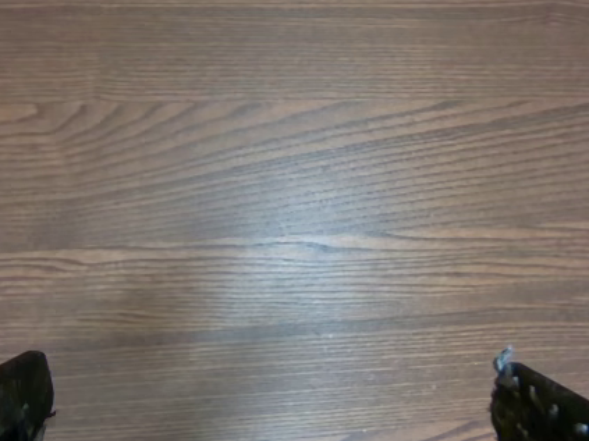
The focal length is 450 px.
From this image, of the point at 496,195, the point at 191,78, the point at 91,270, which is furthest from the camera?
the point at 496,195

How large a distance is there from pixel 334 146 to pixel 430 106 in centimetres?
10.1

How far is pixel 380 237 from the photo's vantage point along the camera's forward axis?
0.40 metres

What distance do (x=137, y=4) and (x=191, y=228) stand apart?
0.21 meters

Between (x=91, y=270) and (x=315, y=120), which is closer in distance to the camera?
(x=91, y=270)

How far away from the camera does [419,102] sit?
0.42m

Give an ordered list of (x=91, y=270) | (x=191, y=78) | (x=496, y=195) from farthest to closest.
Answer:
(x=496, y=195) → (x=191, y=78) → (x=91, y=270)

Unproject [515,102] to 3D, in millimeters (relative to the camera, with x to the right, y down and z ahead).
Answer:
(210, -113, 436)

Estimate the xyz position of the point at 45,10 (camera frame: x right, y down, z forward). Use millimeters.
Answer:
(-217, -183, 383)

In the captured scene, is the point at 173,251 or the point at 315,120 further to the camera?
the point at 315,120

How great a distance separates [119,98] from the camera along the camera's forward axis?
0.38m

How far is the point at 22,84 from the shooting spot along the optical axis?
371 millimetres

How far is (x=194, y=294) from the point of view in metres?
0.37

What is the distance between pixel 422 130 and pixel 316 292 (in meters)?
0.18

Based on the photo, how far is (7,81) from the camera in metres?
0.37

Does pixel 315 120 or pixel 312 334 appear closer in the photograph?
pixel 312 334

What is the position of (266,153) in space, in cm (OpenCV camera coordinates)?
(-2.5, -5.8, 39.2)

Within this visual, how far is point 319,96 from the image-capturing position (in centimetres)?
40.8

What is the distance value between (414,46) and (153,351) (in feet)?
1.17

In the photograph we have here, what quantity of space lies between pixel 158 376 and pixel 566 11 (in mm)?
517

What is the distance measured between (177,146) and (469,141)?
26.5cm

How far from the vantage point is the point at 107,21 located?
0.39 meters

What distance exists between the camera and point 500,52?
442 millimetres
